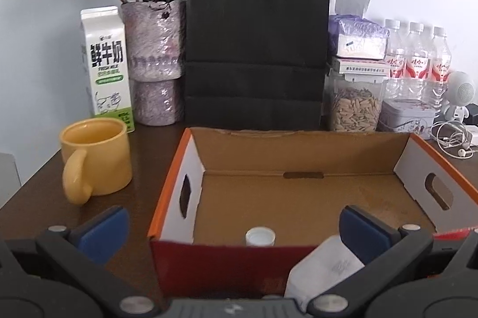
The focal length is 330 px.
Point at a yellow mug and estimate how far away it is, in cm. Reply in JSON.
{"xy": [95, 146], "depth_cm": 37.5}
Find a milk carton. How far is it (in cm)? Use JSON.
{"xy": [104, 58], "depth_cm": 52.7}
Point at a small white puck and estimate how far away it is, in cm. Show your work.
Pixel: (257, 236)
Opposite edges: (245, 236), (275, 236)
Size in the image = 275 - 245 = 30 px
Actual size ≈ 3.1 cm
Depth = focal length * actual size / size in the image = 330 * 3.1 / 30 = 34.1 cm
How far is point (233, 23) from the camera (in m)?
0.560
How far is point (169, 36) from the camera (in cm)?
56.6
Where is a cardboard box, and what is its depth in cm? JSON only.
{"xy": [230, 182], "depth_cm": 44.2}
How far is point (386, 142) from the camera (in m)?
0.441
